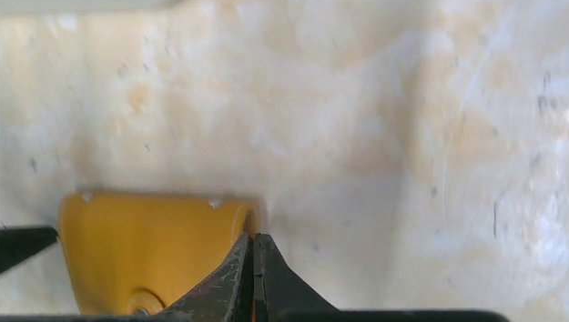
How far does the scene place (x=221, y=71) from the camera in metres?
0.164

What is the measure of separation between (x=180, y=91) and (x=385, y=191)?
0.314 feet

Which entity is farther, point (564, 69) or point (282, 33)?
point (282, 33)

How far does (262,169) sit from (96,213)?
8.5 cm

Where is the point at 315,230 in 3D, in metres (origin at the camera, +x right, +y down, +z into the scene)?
(0.012, 0.028, 0.160)

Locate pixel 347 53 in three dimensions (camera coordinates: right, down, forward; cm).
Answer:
(2.2, -3.9, 14.5)

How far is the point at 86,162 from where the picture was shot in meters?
0.198

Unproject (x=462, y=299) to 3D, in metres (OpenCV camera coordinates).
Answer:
(0.065, 0.051, 0.144)

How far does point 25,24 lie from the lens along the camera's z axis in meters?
0.198

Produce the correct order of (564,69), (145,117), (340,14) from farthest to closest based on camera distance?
(145,117) → (340,14) → (564,69)

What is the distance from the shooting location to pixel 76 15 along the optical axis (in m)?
0.185

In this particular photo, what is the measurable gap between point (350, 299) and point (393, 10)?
0.361 feet

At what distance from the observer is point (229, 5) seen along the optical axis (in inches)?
6.22

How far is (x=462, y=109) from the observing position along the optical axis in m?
0.135

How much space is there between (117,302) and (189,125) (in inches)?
3.60

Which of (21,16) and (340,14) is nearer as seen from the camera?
(340,14)

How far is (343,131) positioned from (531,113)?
6.0cm

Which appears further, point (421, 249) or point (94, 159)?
point (94, 159)

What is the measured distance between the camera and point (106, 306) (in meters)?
0.185

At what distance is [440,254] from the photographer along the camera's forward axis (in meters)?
0.144

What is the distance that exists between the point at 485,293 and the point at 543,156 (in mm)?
51

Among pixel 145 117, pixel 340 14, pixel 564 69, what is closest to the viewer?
pixel 564 69

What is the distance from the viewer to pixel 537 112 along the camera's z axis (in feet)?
0.419
